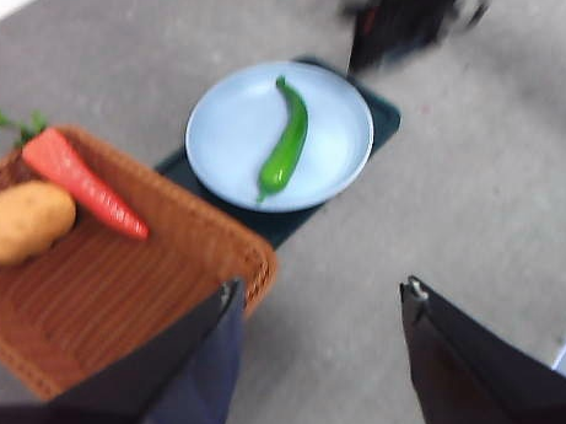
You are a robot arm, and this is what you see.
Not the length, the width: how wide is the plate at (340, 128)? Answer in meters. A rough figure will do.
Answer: Close to 0.20 m.
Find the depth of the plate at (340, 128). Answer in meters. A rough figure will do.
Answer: 0.62 m, roughly.
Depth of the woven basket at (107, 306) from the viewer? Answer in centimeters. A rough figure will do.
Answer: The depth is 50 cm.
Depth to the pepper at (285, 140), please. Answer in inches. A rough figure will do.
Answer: Roughly 23 in from the viewpoint.
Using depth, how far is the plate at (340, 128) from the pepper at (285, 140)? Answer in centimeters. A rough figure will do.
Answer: Somewhere around 7 cm.
